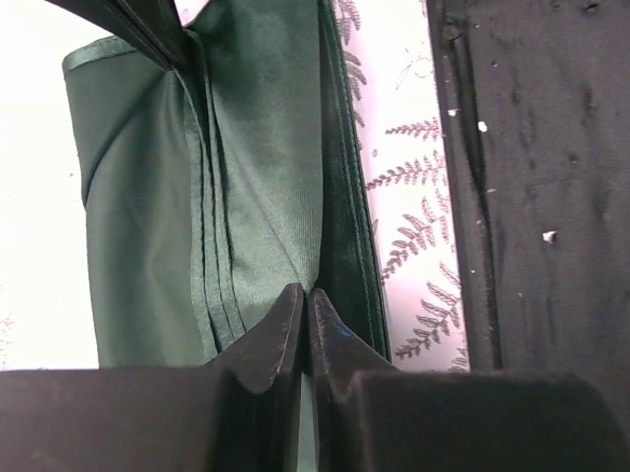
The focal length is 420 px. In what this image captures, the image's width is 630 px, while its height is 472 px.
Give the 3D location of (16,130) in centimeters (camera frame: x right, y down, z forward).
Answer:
(-18.5, -6.5, 25.9)

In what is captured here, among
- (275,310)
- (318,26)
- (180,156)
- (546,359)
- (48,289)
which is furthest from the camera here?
(48,289)

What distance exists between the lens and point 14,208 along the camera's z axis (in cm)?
25.6

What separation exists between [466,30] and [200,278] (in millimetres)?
159

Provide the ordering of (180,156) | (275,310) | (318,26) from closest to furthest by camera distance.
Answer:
(275,310), (318,26), (180,156)

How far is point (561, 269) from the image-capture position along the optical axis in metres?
0.161

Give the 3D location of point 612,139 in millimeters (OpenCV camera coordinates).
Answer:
(110, -36, 157)

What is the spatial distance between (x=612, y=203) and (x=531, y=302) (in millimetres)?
46

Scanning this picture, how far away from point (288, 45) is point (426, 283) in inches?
4.66

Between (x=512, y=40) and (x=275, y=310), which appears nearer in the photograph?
(x=275, y=310)

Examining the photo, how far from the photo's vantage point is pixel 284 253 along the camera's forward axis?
0.182 m

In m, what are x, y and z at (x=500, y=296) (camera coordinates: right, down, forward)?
(0.073, 0.024, 0.167)

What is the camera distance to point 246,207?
19.4 cm

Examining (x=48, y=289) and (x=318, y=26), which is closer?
(x=318, y=26)

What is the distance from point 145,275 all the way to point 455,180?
15.2 cm

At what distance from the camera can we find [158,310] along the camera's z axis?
0.206m

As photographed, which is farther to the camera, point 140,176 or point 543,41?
point 140,176

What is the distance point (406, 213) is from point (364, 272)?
0.100 ft

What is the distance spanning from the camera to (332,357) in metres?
0.084

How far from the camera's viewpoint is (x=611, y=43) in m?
0.159

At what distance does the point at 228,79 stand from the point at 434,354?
0.500 ft

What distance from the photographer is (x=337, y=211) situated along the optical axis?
0.182 m

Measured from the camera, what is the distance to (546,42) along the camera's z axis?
0.166m
